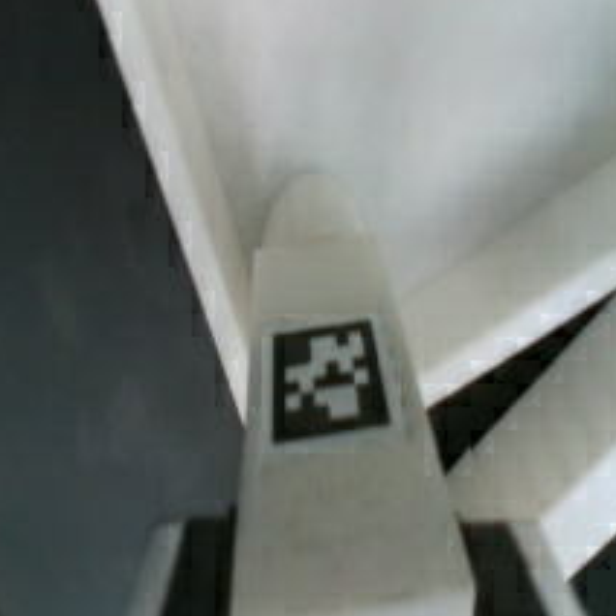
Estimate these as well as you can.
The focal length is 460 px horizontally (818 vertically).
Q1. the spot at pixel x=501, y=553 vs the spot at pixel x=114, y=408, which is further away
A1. The spot at pixel x=114, y=408.

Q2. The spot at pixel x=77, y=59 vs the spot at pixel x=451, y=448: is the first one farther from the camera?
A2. No.

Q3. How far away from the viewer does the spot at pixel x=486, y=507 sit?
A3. 0.159 m.

